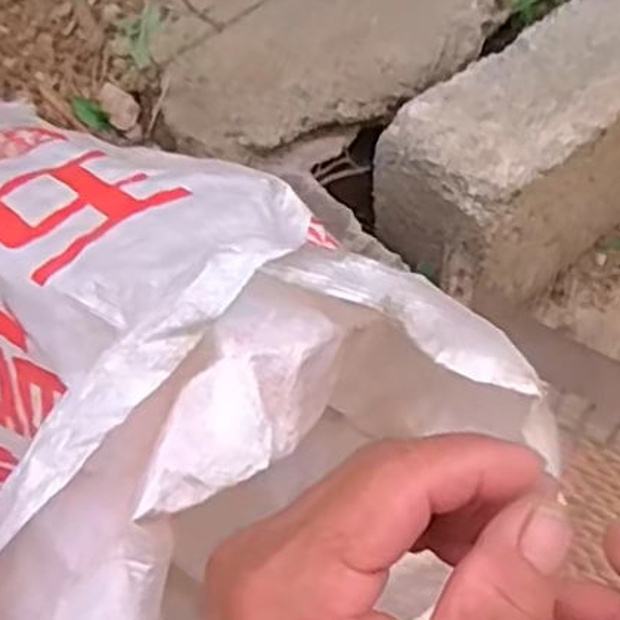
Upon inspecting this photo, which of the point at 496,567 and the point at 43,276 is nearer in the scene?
the point at 496,567

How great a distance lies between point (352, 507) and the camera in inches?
7.76

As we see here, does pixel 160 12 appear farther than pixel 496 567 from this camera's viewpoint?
Yes

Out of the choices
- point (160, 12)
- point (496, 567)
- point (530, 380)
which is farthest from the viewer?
point (160, 12)

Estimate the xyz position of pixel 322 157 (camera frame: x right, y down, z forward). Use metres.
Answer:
(0.013, -0.135, 0.818)

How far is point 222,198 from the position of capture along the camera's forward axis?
0.386 meters

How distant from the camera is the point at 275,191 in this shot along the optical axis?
1.331ft

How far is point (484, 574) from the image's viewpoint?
0.641ft

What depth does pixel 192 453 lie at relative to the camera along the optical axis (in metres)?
0.300

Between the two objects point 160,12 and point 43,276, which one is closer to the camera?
point 43,276

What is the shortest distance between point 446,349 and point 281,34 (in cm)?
57.6

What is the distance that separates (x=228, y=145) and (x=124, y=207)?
0.412 metres

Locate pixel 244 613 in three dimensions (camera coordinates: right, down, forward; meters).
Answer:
(-0.013, 0.062, 0.192)

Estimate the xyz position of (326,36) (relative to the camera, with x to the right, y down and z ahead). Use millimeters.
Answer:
(17, -249, 838)

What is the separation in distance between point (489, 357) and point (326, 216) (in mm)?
372

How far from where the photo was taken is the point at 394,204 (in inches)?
31.93

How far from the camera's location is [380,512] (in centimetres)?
19.6

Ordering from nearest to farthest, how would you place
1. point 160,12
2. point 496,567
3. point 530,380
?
point 496,567
point 530,380
point 160,12

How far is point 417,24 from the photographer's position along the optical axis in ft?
2.734

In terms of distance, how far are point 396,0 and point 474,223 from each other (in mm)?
255

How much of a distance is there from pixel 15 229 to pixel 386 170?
1.493 ft

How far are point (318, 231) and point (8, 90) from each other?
0.543 m

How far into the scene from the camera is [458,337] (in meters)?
0.348
